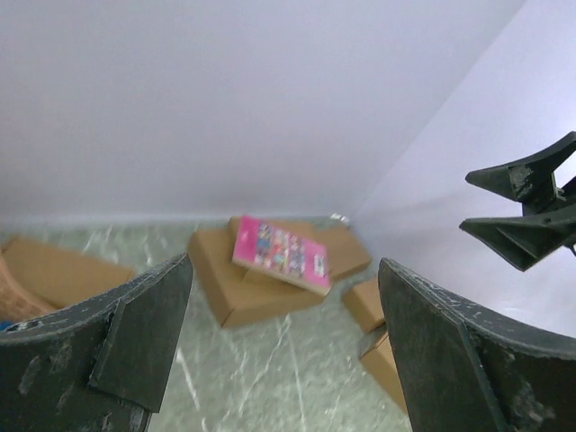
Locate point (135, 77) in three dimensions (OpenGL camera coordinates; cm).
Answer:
(-21.7, 20.1, -50.0)

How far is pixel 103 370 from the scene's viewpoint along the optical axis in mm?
80

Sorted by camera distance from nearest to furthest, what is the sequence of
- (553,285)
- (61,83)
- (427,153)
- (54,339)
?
(54,339)
(61,83)
(553,285)
(427,153)

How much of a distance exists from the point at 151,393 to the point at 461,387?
0.090 metres

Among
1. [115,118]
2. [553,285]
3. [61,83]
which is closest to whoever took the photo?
[61,83]

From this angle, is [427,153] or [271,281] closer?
[271,281]

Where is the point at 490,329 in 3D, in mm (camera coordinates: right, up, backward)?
(45, -24, -77)

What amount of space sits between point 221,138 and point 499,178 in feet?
1.501

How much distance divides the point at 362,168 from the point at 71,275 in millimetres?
709

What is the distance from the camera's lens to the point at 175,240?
2.375ft

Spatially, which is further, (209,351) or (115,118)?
(209,351)

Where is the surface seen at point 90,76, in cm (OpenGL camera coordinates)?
(-26.5, 19.1, -47.1)

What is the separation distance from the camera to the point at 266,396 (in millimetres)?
583

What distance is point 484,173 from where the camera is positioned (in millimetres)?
433

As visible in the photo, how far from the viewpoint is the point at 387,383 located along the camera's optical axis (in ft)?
2.272

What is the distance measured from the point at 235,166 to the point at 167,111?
0.645ft

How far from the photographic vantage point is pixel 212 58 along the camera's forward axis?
1.735 feet

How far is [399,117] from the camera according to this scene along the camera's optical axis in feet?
2.763

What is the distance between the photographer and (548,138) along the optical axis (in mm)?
709

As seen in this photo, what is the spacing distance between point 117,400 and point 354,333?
740 millimetres

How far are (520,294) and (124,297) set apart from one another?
2.866 feet

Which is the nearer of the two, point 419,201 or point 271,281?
point 271,281

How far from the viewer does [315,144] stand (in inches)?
31.12
